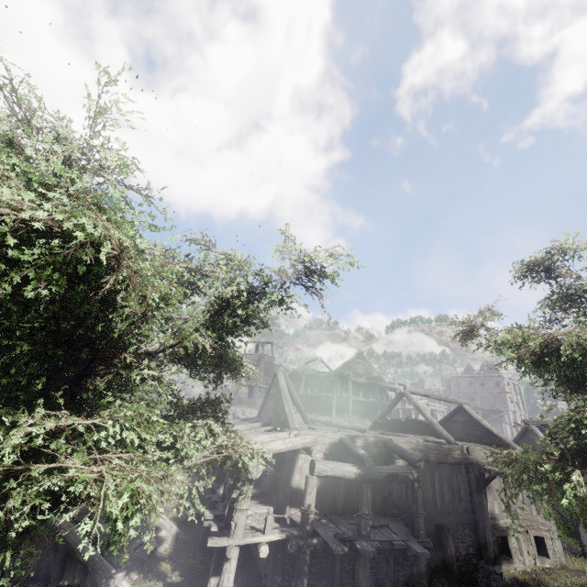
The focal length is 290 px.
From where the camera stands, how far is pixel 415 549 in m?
10.1

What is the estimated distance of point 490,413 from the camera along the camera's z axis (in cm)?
5269

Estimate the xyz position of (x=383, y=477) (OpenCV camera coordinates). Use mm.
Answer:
(3489, 7103, 11336)

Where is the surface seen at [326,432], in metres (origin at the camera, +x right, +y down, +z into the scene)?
(1.77, 7.34, 15.50)

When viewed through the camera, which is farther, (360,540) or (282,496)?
(282,496)

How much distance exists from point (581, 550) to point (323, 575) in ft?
50.2

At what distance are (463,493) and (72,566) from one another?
17251 millimetres

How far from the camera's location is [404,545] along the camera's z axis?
10.5 metres

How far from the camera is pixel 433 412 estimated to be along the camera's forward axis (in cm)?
4766

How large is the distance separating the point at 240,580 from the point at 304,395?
2773 centimetres

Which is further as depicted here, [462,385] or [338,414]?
[462,385]

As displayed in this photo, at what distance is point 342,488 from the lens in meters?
12.7

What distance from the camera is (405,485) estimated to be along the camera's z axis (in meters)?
13.8

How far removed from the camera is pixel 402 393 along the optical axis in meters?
20.7

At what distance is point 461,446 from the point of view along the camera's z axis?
15703 millimetres

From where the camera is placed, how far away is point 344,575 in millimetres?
11719

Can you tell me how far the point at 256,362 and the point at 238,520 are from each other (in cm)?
2922

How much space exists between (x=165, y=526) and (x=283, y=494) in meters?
8.32

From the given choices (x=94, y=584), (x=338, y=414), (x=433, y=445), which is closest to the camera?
(x=94, y=584)

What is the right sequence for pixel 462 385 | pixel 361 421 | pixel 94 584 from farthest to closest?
1. pixel 462 385
2. pixel 361 421
3. pixel 94 584

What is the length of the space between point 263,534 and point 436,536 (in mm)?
11881

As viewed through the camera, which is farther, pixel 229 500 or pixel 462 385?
pixel 462 385

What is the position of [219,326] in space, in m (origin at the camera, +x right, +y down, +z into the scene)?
(-1.66, 0.73, 6.59)
